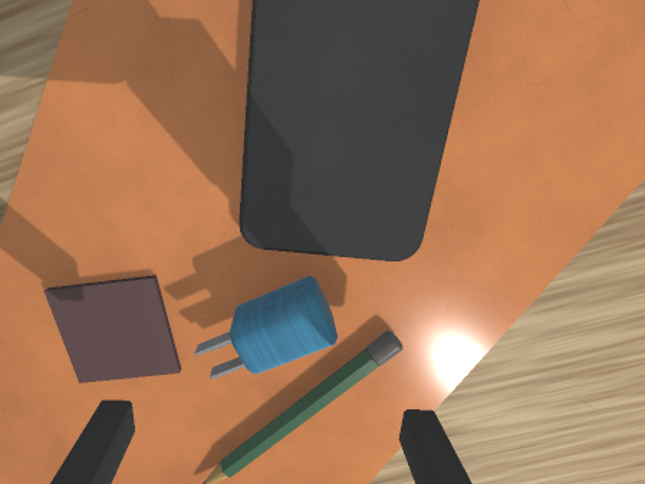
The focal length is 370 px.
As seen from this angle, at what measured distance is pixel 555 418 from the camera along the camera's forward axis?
0.658ft

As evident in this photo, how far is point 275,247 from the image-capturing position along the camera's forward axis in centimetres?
14.7

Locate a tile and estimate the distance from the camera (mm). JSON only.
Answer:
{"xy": [115, 329], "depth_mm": 157}

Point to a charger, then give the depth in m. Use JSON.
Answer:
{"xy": [276, 329], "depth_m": 0.137}

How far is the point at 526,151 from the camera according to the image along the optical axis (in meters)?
0.153

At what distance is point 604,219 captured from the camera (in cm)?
16.5

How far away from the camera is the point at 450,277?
0.168m

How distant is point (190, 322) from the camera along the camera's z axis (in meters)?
0.163

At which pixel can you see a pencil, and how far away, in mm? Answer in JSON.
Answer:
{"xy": [308, 405], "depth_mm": 173}

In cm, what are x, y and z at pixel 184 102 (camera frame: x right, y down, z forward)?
(-5.2, -5.2, 13.3)

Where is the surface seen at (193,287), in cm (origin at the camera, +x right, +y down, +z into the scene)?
(-5.8, 2.1, 15.8)

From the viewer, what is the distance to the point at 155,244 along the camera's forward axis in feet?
0.490

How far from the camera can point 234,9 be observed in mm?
125

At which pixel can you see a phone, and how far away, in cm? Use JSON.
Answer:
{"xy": [356, 66], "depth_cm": 12.8}
